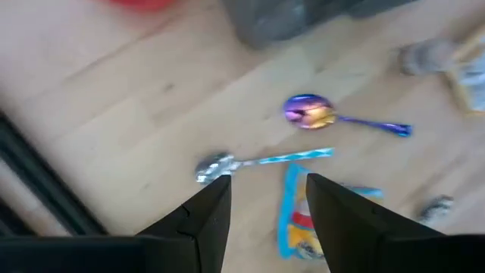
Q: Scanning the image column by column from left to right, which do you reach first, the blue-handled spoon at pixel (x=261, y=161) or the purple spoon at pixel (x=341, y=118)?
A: the blue-handled spoon
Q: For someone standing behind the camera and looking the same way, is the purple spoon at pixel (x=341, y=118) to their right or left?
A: right
